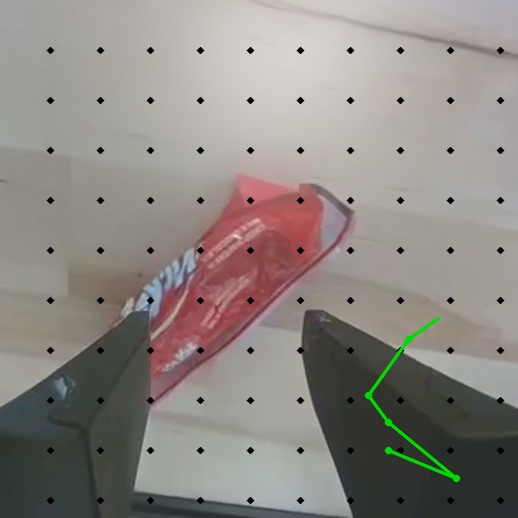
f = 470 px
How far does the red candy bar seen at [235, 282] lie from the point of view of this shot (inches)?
4.5 inches.
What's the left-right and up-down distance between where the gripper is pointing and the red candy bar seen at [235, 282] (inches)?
Left: 0.0 inches, up: 0.3 inches.
